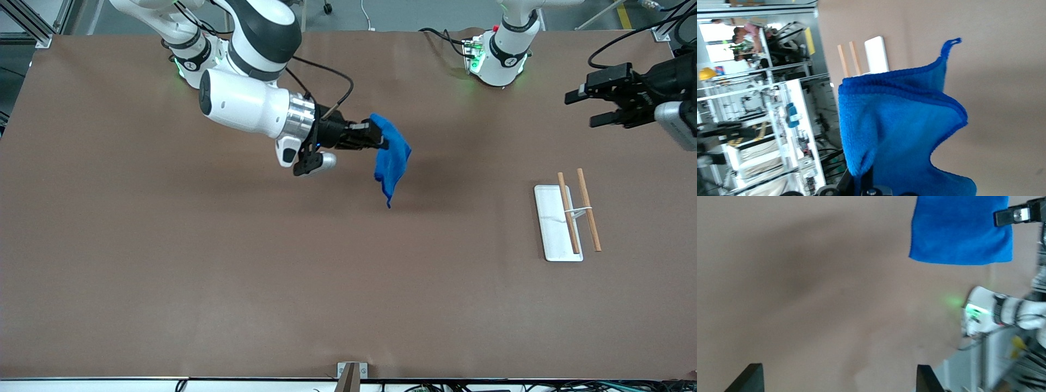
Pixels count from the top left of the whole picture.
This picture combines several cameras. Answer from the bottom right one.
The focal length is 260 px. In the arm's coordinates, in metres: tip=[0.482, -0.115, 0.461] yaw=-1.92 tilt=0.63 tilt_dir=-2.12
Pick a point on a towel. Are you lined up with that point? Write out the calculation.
Towel: pixel (961, 213)
Spot straight below the gripper: (720, 277)
Error right in the image ≈ 0.275 m
Error up in the image ≈ 0.113 m
Image right, in the arm's axes = (cos(yaw), sin(yaw)) = (cos(-1.92), sin(-1.92)) = (-0.342, -0.940)
Image up, in the arm's axes = (-sin(yaw), cos(yaw)) = (0.940, -0.342)
Move = error right × image right + error up × image up = 0.275 × (-0.342, -0.940) + 0.113 × (0.940, -0.342) = (0.012, -0.297) m
Goal = tip + move = (0.482, -0.115) + (0.012, -0.297) = (0.494, -0.412) m
Length of the move = √(0.012² + (-0.297)²) = 0.297 m
Lined up (within 0.02 m)? 0.297 ≥ 0.02, so no
